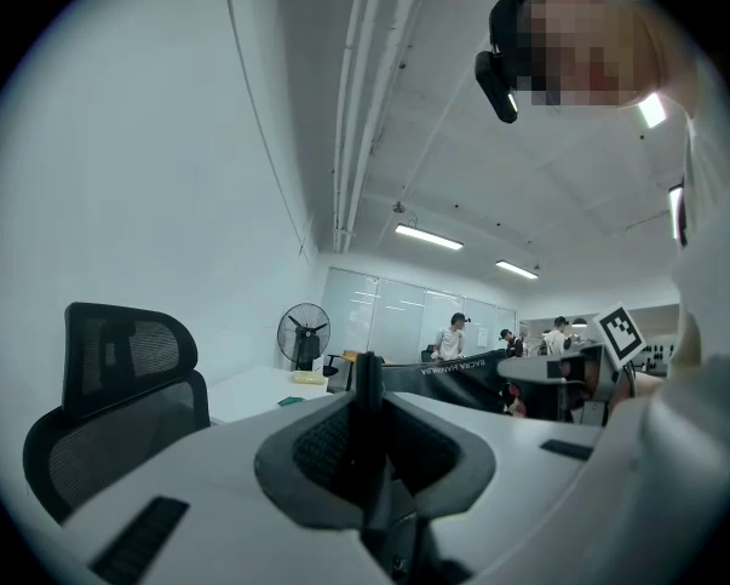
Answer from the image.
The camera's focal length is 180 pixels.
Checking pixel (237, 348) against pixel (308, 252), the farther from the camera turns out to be pixel (308, 252).
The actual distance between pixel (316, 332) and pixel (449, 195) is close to 3.24 meters.
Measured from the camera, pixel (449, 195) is 2.96 meters away.
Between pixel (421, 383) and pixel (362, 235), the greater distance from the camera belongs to pixel (362, 235).
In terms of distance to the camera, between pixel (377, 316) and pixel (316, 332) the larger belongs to pixel (377, 316).
